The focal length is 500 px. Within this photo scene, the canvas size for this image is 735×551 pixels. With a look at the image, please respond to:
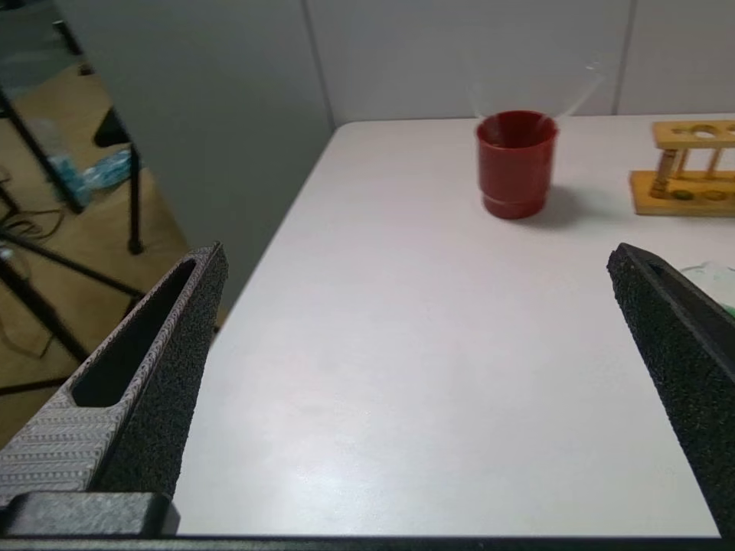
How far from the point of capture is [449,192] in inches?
22.89

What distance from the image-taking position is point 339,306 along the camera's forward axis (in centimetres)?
48.5

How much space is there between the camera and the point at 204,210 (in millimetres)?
1033

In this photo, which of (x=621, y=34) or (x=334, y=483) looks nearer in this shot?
(x=334, y=483)

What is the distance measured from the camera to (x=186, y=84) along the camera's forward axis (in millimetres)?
803

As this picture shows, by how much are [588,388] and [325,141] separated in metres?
0.583

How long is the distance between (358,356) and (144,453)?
36.2 centimetres

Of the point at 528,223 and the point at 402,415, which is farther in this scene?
the point at 528,223

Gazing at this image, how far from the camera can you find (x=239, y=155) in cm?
88.9

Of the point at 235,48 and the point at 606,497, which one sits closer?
the point at 606,497

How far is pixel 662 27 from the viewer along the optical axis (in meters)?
0.567

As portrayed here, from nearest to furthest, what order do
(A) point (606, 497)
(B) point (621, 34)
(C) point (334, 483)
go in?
(A) point (606, 497) < (C) point (334, 483) < (B) point (621, 34)

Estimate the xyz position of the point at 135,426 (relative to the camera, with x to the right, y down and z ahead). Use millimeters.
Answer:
(-36, 24, 78)

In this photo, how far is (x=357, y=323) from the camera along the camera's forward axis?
46.6 cm

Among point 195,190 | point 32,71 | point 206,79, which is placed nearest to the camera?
point 206,79

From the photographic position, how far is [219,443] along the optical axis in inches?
15.93

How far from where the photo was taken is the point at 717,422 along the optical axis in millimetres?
83

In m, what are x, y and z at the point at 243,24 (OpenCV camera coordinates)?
(-0.175, -0.355, 0.696)

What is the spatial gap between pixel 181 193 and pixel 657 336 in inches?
40.47

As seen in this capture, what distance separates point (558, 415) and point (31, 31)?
15.157ft

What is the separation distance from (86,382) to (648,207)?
1.760ft

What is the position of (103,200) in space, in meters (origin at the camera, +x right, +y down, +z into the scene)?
(-1.221, -0.346, 2.299)

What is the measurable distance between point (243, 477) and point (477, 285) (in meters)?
0.265
